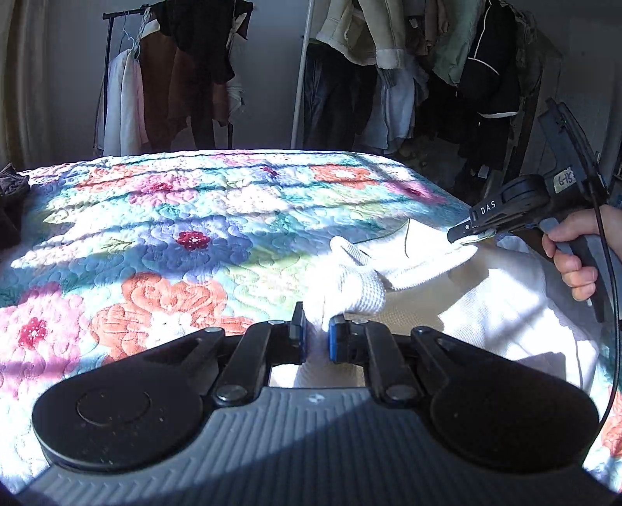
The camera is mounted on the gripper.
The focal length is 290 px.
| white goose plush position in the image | White goose plush not visible. |
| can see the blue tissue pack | No. |
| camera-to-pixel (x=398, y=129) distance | 125.2 cm. |
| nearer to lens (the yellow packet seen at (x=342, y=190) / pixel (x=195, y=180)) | Not found. |
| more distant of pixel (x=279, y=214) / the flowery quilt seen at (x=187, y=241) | Pixel (x=279, y=214). |
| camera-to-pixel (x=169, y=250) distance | 34.5 cm. |
